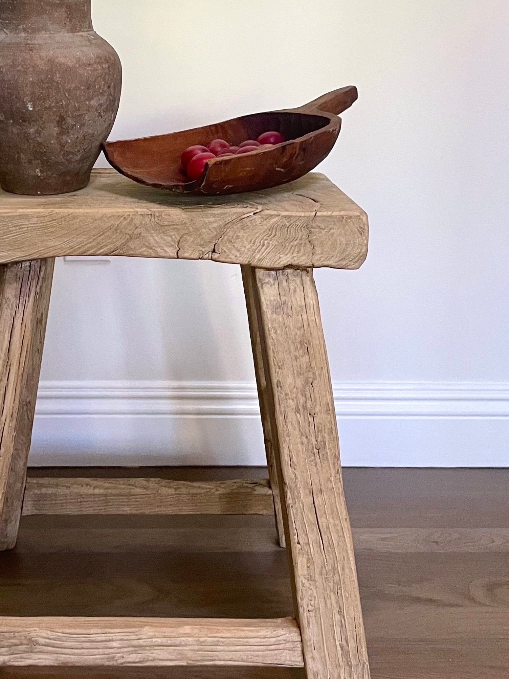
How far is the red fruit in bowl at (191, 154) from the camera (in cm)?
107.2
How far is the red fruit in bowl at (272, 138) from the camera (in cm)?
110.4
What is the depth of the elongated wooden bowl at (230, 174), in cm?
107.6
